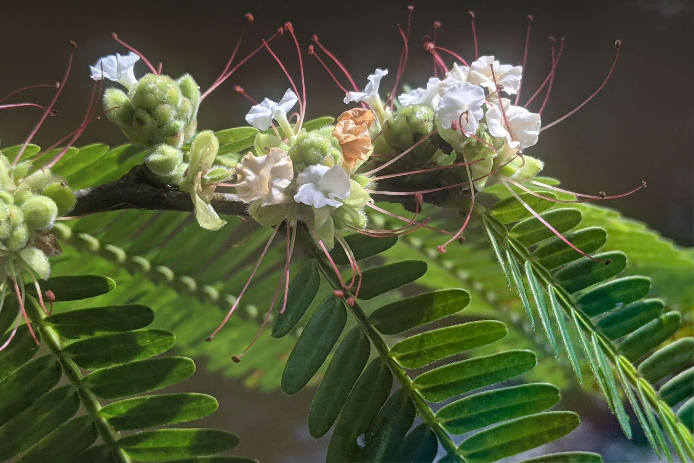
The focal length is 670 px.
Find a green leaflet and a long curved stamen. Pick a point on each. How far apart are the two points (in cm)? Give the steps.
Green leaflet: at (472, 374), depth ≈ 8.6 cm
Long curved stamen: at (49, 105), depth ≈ 8.9 cm
Offset in the image plane ≈ 6.6 cm
Depth offset = 8.9 - 8.6 = 0.3 cm
Distance = sqrt(offset in the image plane^2 + depth offset^2) = sqrt(6.6^2 + 0.3^2) = 6.6 cm
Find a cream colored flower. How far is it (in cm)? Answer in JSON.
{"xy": [354, 137], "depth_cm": 7.8}
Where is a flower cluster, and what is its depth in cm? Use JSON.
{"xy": [307, 170], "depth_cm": 7.3}
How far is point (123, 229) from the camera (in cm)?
10.6
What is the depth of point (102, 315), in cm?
8.2
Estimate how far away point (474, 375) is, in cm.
8.6
